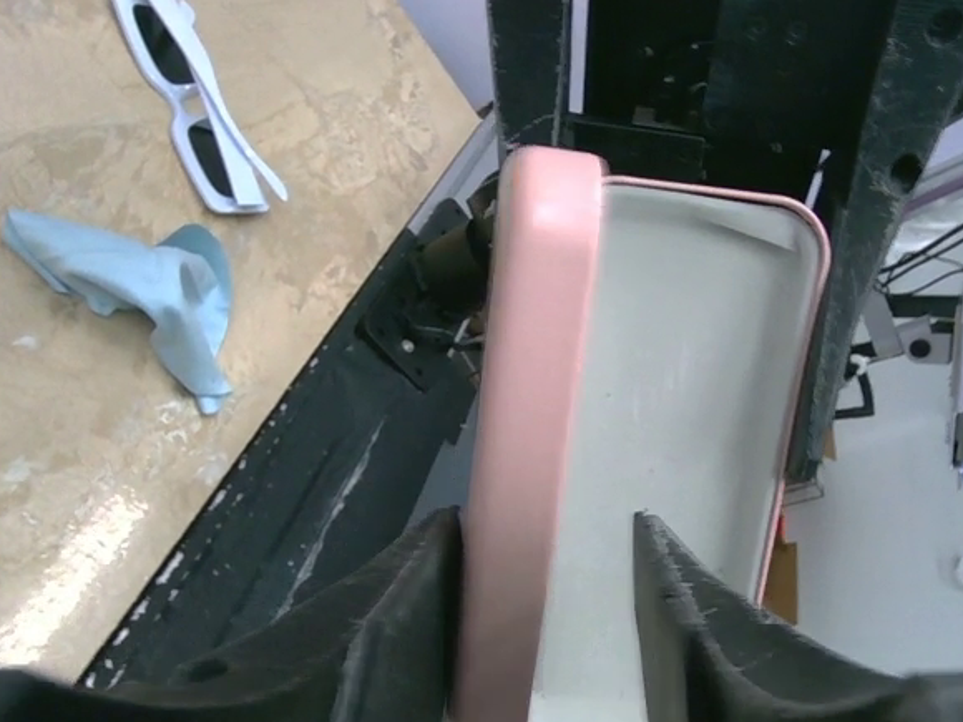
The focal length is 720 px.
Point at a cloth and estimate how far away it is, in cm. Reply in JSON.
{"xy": [165, 281], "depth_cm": 34.4}
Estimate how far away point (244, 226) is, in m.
0.449
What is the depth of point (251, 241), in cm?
45.0
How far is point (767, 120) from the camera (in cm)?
19.8
